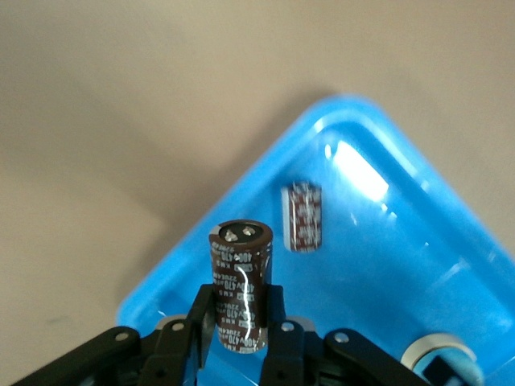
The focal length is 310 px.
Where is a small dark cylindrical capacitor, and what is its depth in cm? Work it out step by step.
Pixel: (240, 243)
Endpoints: (241, 219), (241, 352)
Apparent span = 352 − 219 = 133 px
True span ≈ 6.4 cm
Distance from the camera = focal length × true span / apparent span = 310 × 6.4 / 133 = 14.9 cm
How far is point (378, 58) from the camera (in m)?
0.224
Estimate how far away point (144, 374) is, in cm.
8.5
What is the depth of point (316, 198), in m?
0.219
